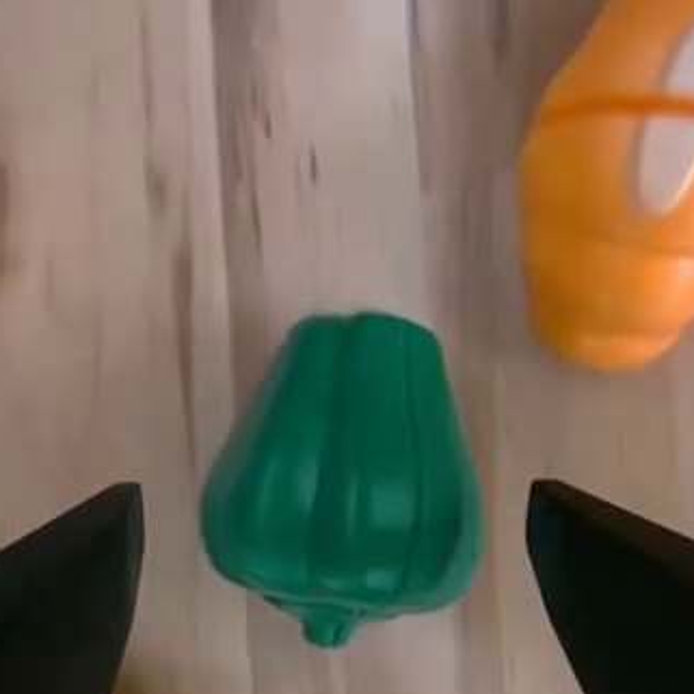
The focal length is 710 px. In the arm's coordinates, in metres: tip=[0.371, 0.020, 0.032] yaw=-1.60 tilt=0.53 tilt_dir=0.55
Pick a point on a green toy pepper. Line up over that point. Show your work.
Green toy pepper: pixel (342, 517)
Going straight down, the gripper lands at: (345, 509)
Gap right in the image ≈ 0.001 m
Gap up in the image ≈ -0.001 m
Image right, in the arm's axes = (cos(yaw), sin(yaw)) = (cos(-1.60), sin(-1.60)) = (-0.029, -1.000)
Image up, in the arm's axes = (-sin(yaw), cos(yaw)) = (1.000, -0.029)
Move = gap right × image right + gap up × image up = 0.001 × (-0.029, -1.000) + (-0.001) × (1.000, -0.029) = (-0.001, -0.001) m
New position = tip + move = (0.371, 0.020) + (-0.001, -0.001) = (0.370, 0.019) m
Distance to move = √((-0.001)² + (-0.001)²) = 0.001 m
Lined up to begin with (within 0.02 m)? 0.001 < 0.02, so yes
